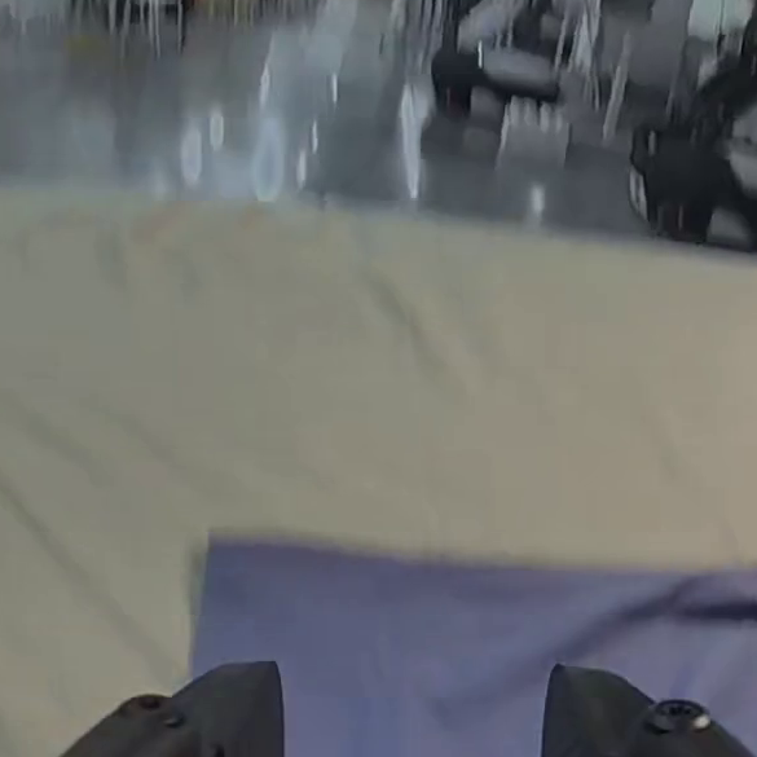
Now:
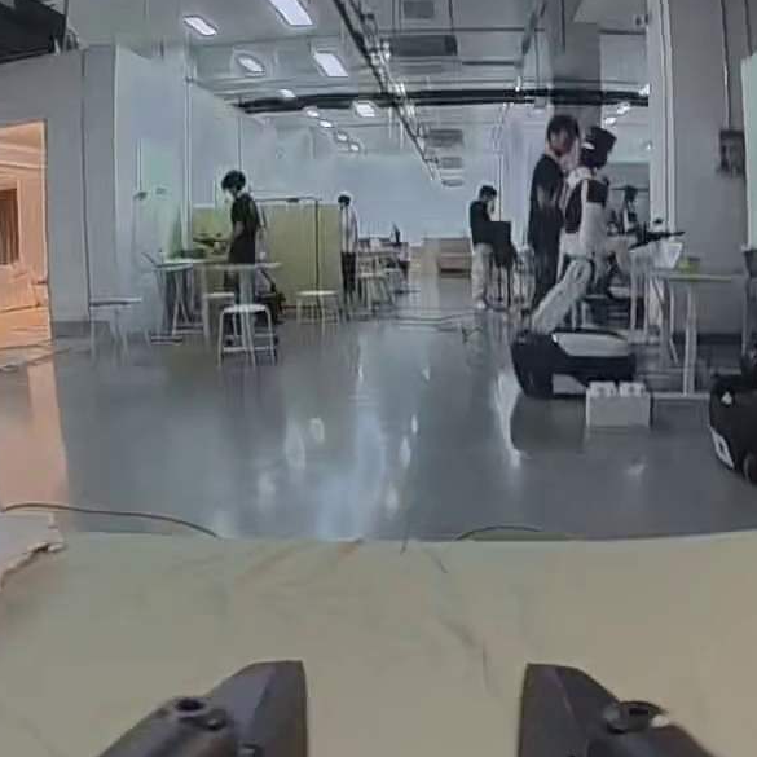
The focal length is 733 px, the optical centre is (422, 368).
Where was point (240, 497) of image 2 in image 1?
[134, 188]
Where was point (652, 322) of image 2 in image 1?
[579, 62]
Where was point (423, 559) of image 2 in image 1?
[342, 227]
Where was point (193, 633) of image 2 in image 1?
[82, 281]
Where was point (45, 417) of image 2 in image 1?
out of view
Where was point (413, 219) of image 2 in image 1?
out of view
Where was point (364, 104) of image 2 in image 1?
out of view
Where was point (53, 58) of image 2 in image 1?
out of view
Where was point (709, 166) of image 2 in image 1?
out of view
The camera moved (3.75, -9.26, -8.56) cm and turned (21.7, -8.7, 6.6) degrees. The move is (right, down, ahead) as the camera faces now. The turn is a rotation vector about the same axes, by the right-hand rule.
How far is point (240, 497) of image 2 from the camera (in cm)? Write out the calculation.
Same point in image 1: (134, 188)
Lens distortion: too large to triangulate
Estimated depth: about 275.1 cm
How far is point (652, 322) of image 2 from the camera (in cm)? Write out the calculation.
Same point in image 1: (579, 62)
Lens distortion: too large to triangulate
Estimated depth: about 434.3 cm
